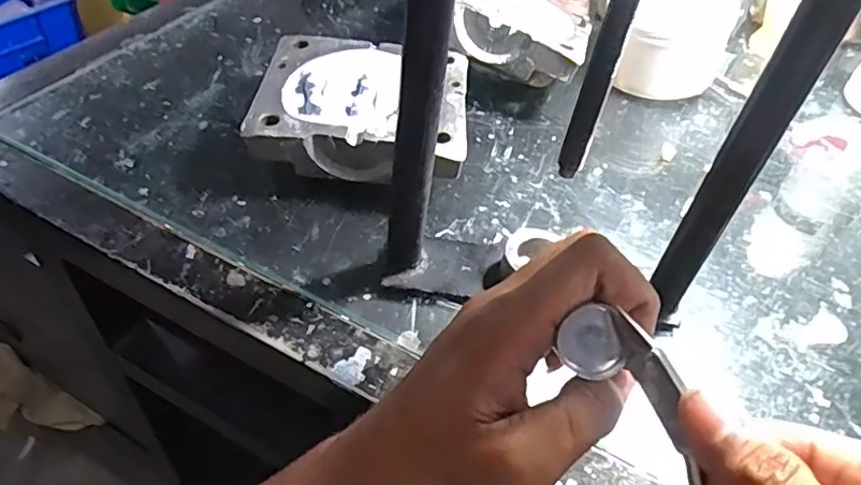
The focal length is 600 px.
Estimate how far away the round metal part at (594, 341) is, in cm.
20.7
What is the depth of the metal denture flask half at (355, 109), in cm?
38.4
